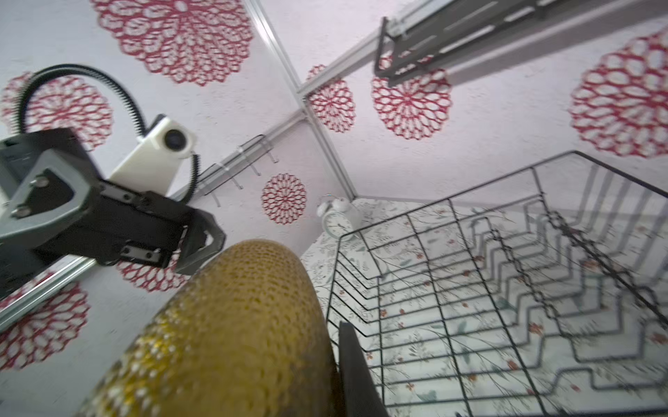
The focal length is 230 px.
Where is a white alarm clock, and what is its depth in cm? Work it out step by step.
Pixel: (342, 216)
Opposite edges: (321, 222), (353, 205)
Apparent size = √((353 - 321)² + (222 - 205)²) = 36 px
Physical size ≈ 10.9 cm
Distance from the camera = focal length × physical size / apparent size = 230 × 10.9 / 36 = 69.6 cm
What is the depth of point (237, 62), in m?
0.716
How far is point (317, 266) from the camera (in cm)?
71.5
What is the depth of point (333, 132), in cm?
83.2
